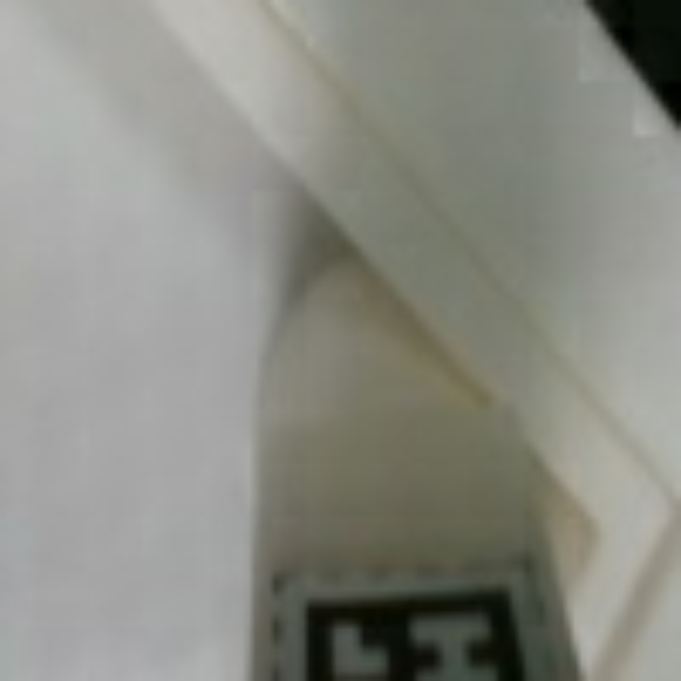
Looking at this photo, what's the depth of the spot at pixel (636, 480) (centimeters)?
13.2 cm
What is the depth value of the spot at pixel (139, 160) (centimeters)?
14.5 cm
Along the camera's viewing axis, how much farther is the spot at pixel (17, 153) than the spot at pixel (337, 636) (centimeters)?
4.9 cm
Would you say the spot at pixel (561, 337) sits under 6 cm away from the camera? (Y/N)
N
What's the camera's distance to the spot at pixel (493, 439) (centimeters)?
11.5 cm
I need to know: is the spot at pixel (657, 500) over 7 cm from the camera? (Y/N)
Y
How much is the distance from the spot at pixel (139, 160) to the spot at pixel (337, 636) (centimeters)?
6.4 cm
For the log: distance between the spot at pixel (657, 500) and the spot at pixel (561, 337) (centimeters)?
1.9 cm
